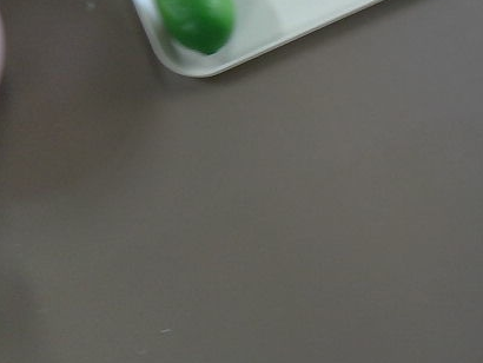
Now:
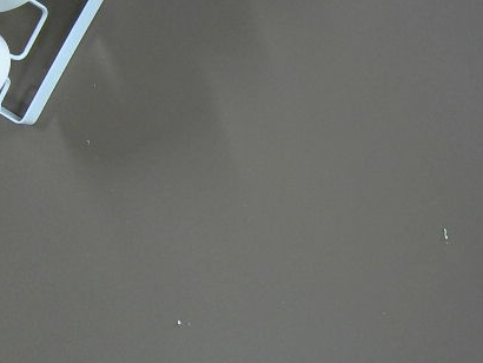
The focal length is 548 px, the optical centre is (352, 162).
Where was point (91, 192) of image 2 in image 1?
out of view
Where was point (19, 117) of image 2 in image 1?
out of view
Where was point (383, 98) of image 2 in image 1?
out of view
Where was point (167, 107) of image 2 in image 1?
out of view
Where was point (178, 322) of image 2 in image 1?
out of view
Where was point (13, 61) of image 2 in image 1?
out of view
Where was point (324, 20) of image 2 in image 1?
out of view
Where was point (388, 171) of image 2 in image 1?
out of view
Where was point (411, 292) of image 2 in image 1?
out of view
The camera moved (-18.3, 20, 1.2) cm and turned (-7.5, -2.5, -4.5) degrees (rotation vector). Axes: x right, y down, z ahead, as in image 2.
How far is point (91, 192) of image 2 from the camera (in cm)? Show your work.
Same point in image 1: out of view, so can't triangulate
Depth ≈ 41.0 cm
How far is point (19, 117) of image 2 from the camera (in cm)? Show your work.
Same point in image 1: out of view, so can't triangulate
Depth ≈ 41.2 cm
